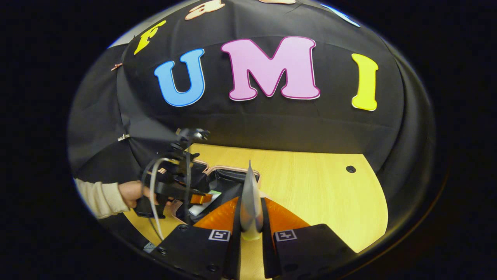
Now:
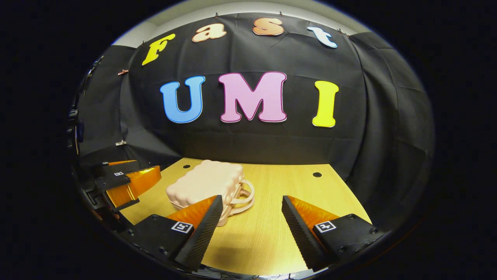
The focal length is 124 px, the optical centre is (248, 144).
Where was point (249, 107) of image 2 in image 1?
[267, 80]
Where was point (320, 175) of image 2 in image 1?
[353, 170]
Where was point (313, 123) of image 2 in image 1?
[353, 104]
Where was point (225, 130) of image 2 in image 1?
[237, 111]
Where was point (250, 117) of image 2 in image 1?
[269, 93]
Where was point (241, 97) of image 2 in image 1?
[255, 67]
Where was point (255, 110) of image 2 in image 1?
[276, 84]
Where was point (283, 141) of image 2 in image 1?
[313, 125]
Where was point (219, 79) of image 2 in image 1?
[223, 48]
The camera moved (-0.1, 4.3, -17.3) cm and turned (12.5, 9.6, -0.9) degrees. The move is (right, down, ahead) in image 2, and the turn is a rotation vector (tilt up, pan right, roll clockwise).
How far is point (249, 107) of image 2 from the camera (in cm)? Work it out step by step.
In image 1: (267, 80)
Lens distortion: too large to triangulate
Depth by eye: about 64.5 cm
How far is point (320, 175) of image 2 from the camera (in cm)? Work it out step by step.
In image 1: (353, 170)
Lens distortion: too large to triangulate
Depth by eye: about 65.1 cm
